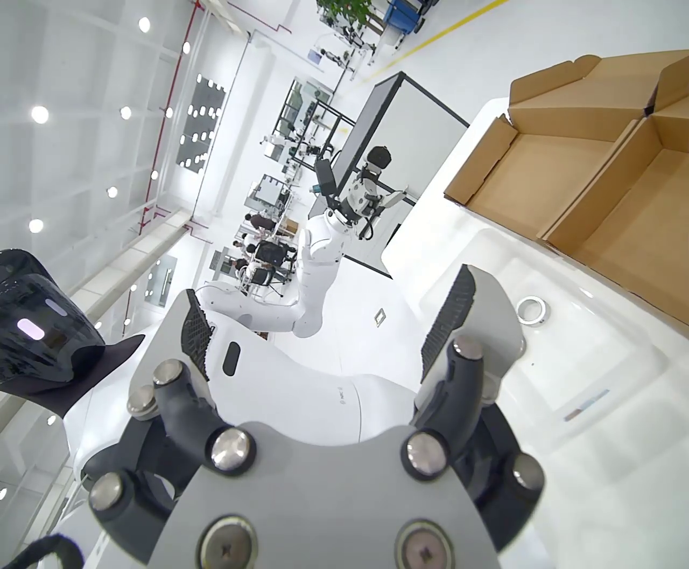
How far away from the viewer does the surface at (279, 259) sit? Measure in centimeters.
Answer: Close to 368.5 cm.
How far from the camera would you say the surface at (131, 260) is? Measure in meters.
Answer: Somewhere near 5.039 m.
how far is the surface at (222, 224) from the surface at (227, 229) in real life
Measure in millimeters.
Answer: I get 148 mm.
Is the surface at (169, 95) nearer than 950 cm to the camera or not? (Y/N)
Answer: Y.
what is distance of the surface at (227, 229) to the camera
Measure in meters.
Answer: About 6.010 m.
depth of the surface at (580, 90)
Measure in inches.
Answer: Depth: 17.9 in.
